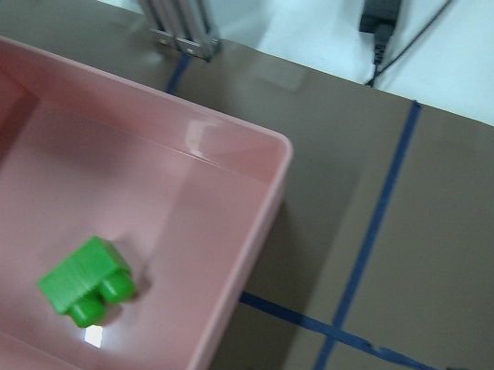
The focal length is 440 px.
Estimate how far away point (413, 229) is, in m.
0.392
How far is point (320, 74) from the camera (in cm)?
43.2
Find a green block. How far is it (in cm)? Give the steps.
Location: (94, 275)
Endpoints: (67, 257), (103, 302)
Size in the image = √((103 − 67)² + (302 − 257)²) = 58 px
True size ≈ 5.1 cm
Depth = focal length × true size / size in the image = 440 × 5.1 / 58 = 38.7 cm
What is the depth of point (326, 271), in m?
0.389
